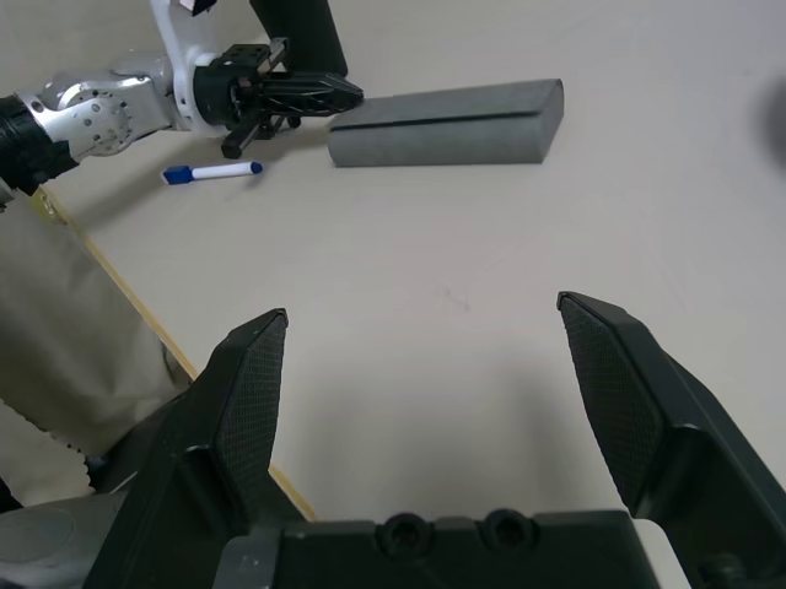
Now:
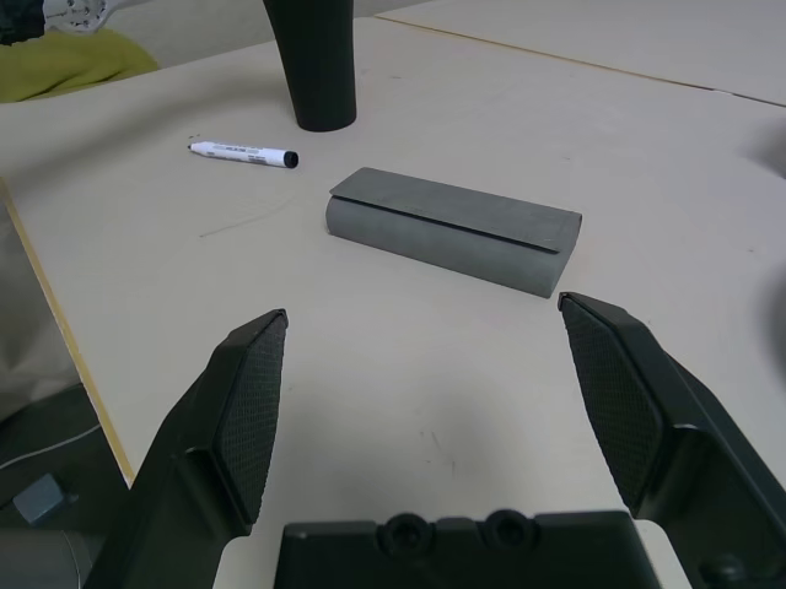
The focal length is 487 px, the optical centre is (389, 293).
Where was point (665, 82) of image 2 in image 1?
out of view
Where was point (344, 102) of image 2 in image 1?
[335, 61]
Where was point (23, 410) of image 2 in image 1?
[131, 429]
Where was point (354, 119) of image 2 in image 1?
[346, 73]
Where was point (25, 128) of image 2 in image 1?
hidden
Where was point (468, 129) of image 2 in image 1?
[455, 51]
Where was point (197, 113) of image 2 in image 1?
hidden
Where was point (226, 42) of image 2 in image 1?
[227, 51]
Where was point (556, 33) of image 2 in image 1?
out of view
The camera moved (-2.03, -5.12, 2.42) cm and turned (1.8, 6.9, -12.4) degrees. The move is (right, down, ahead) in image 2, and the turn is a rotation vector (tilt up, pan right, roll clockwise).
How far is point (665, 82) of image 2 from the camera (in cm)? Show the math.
In image 1: out of view, so can't triangulate
Depth ~ 53.1 cm
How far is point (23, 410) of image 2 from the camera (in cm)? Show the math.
In image 1: (131, 429)
Lens distortion: small
With the camera's turn undone = (131, 429) rotated by (-1.8, -6.9, 12.4) degrees = (20, 386)
Disparity in y = 386 - 410 = -24 px
Pixels from centre = 386 - 293 = 93 px
Depth = (focal length * move down - pixels from centre * move ahead) / disparity = (487 * (-5.12) - 93 * 2.42) / (-24) = (-2493.44 - 225.06) / (-24) = -2718.5 / (-24) = 113.3 cm
